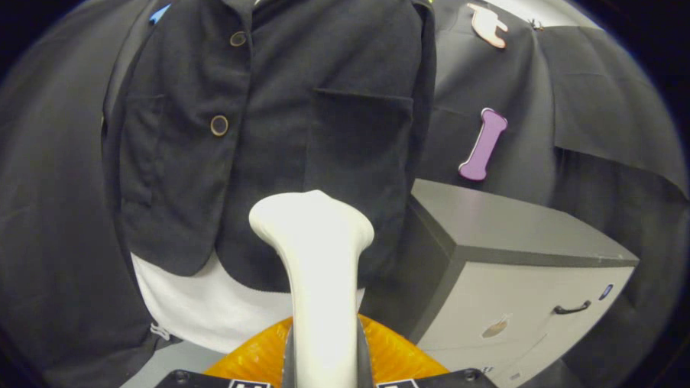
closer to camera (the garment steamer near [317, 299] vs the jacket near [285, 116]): the garment steamer
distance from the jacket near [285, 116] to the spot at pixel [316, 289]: 18.9 cm
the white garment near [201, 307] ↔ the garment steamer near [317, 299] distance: 25.1 cm
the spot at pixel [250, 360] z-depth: 7.1 cm
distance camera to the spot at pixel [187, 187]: 22.4 cm
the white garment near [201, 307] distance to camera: 25.1 cm
